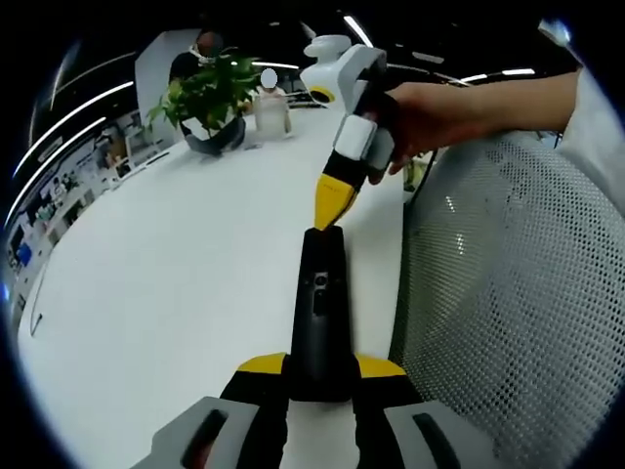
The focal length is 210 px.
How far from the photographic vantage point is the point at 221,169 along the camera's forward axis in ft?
1.227

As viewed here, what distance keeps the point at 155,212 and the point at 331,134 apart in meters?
0.495

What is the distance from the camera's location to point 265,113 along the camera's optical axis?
442mm

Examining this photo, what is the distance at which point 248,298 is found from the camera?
16.0cm

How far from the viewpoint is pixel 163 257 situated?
0.196m

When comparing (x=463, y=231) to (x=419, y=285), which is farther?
(x=419, y=285)

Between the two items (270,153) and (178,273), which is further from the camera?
(270,153)

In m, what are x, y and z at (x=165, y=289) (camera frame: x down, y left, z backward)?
(0.041, 0.161, -0.163)

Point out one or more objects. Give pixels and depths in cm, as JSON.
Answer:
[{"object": "white table", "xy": [166, 263], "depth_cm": 18.9}, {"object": "potted plant", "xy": [211, 103], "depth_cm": 39.9}, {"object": "remote control", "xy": [321, 314], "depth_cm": 12.0}]

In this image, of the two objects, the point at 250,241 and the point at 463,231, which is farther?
the point at 250,241

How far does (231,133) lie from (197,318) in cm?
51.6

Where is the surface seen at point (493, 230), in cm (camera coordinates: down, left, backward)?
(-1.5, -12.6, -11.4)

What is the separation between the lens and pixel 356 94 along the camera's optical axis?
116 millimetres

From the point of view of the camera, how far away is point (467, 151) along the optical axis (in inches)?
6.02

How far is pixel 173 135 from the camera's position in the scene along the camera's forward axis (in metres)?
1.707

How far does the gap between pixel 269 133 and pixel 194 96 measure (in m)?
0.258

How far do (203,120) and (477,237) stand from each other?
0.659 m

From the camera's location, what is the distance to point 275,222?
0.763 ft
